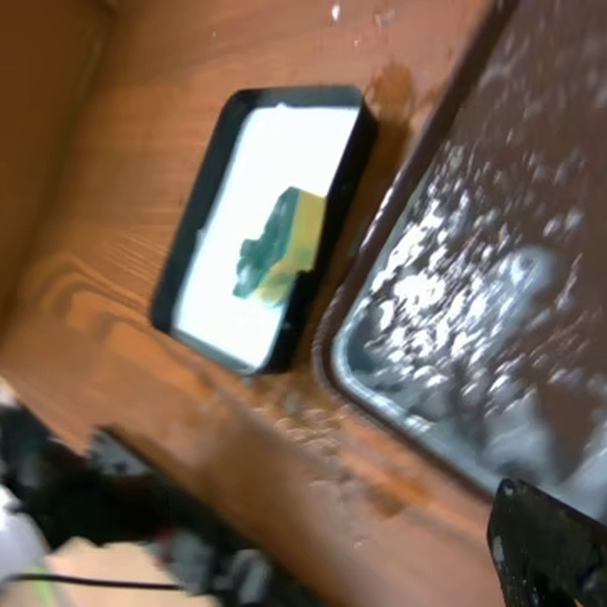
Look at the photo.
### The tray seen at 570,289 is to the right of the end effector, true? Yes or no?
Yes.

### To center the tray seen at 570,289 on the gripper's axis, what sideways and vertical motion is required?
21.6 centimeters right; 6.5 centimeters down.

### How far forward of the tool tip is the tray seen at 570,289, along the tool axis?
About 24.7 centimeters.

